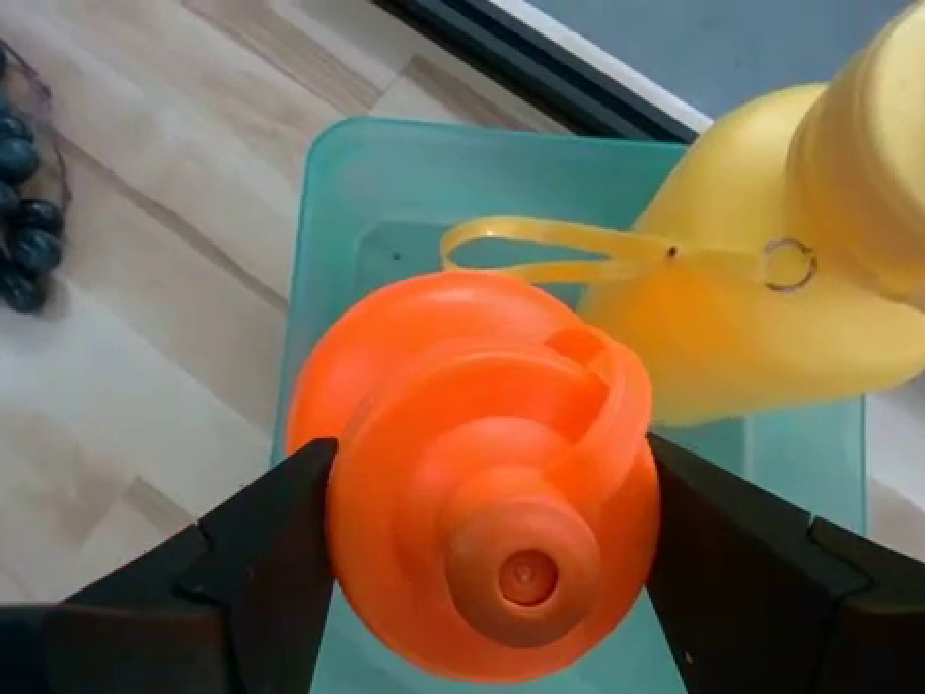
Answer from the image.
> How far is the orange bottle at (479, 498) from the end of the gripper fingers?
Around 29 mm.
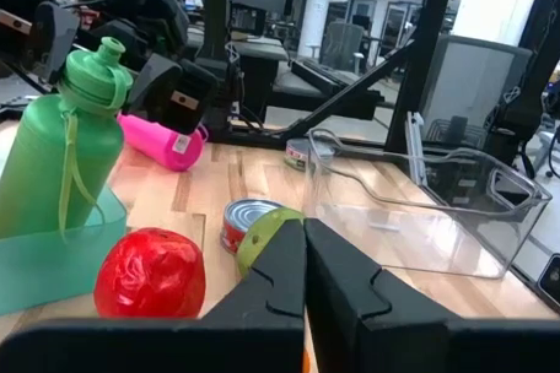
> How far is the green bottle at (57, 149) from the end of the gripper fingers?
Around 217 mm.
